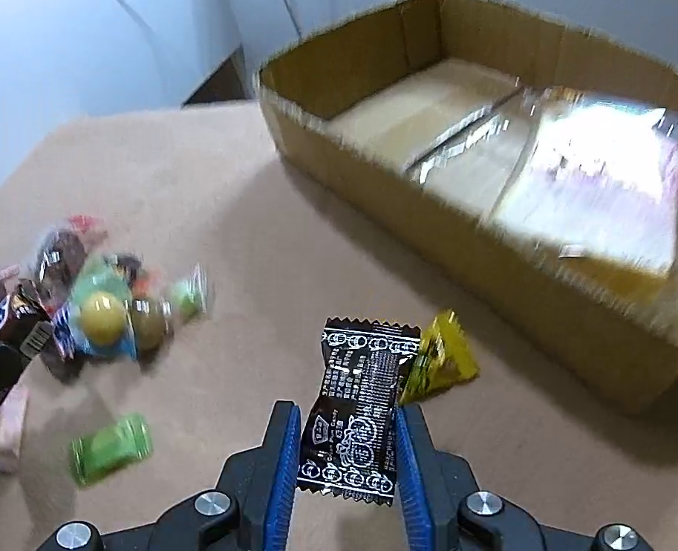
What's the distance to point (267, 367) from the camera position?
8.0 inches
For this image, determine the depth of point (258, 293).
9.0 inches
Say the depth of point (59, 339).
8.9 inches
Looking at this photo, what's the depth of point (416, 385)?
7.0 inches
